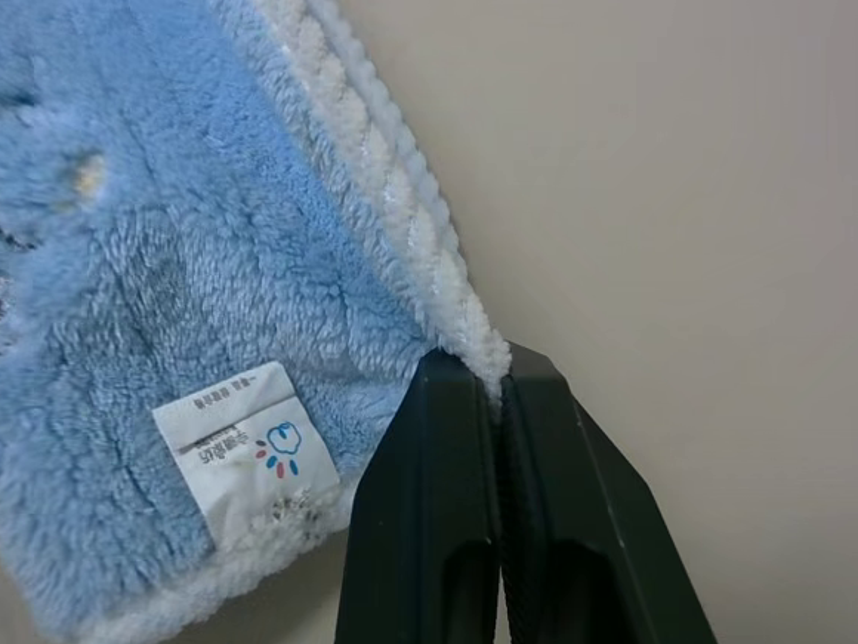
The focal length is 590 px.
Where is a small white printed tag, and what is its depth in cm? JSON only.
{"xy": [246, 458], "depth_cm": 9.3}
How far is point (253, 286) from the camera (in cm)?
9.8
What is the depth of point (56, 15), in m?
0.102
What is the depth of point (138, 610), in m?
0.081
